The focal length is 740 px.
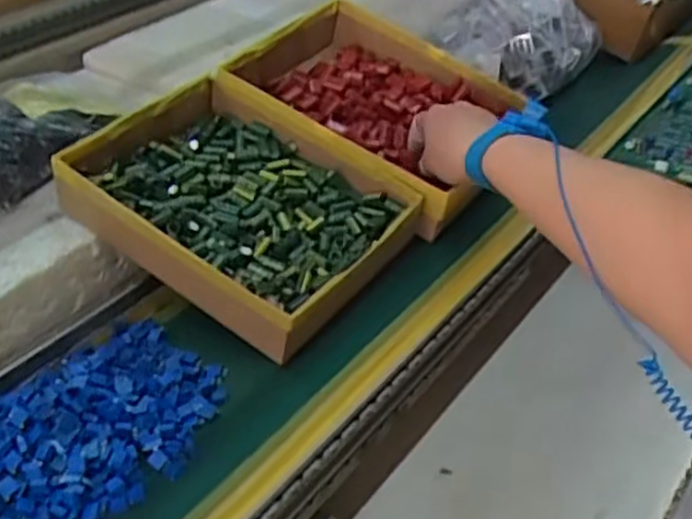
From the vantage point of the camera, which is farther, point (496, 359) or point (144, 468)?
point (496, 359)

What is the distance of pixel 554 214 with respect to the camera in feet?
1.641

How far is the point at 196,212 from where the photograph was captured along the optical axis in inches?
22.75

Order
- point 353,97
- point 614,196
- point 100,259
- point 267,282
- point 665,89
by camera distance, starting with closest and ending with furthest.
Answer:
point 614,196
point 267,282
point 100,259
point 353,97
point 665,89

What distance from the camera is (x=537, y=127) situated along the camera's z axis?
1.761 ft

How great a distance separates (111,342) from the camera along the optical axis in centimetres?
54.7

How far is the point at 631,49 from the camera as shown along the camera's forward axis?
0.959m

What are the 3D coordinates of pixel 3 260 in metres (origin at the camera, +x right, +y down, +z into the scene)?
(-0.256, 0.001, 0.549)

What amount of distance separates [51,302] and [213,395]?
16.7 cm

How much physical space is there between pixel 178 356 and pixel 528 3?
1.924 ft

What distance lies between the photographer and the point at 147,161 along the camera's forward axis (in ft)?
1.988

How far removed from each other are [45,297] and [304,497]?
25.6 centimetres

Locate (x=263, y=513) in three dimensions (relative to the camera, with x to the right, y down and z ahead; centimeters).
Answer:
(-4.9, 15.0, 43.4)

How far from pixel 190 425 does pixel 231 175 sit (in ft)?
0.750

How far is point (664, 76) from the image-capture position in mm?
878

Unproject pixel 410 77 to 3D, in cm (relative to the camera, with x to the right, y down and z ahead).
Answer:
(6.6, -18.4, 74.4)

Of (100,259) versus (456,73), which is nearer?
(100,259)

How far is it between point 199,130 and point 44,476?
0.327m

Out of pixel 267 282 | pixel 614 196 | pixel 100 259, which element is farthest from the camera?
pixel 100 259

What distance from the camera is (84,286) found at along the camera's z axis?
589 millimetres

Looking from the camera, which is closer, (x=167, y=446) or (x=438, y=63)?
(x=167, y=446)

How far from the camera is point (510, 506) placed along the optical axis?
22.22 inches

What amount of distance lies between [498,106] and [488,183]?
212 millimetres
